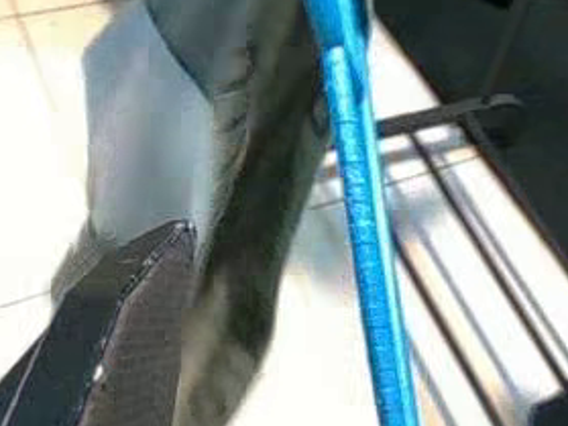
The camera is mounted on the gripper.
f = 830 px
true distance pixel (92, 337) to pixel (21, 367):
8 millimetres.
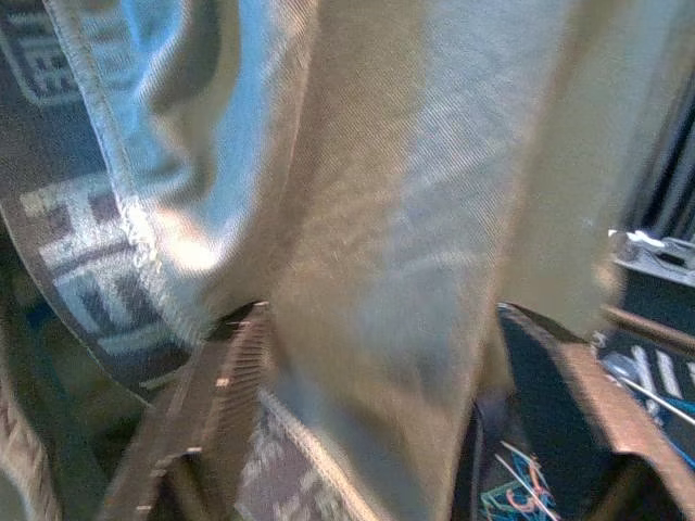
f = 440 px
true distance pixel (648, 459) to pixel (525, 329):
36 millimetres.
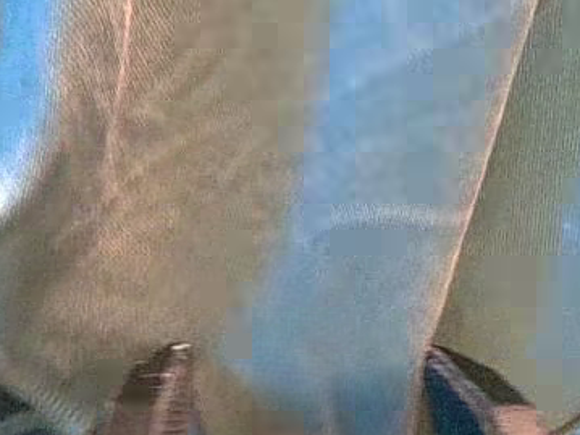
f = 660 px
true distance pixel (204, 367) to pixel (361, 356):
26 millimetres.
